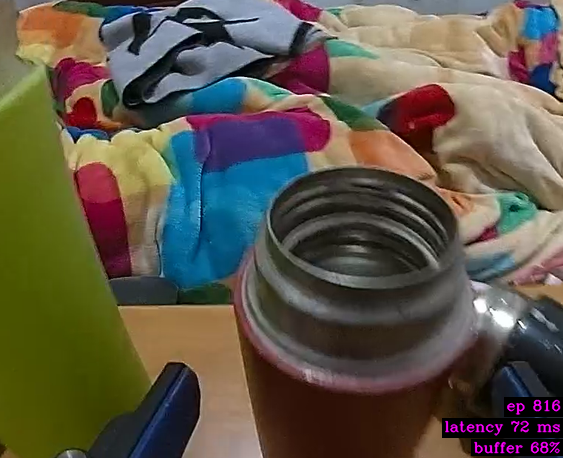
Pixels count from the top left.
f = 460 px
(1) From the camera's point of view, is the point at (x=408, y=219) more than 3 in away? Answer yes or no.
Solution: Yes.
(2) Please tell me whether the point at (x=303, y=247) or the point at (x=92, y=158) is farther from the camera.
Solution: The point at (x=92, y=158) lies farther out.
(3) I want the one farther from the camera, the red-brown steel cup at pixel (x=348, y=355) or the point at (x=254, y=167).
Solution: The point at (x=254, y=167) is farther.
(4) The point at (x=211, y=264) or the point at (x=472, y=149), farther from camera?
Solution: That's the point at (x=472, y=149).
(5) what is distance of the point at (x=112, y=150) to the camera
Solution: About 17.3 in.
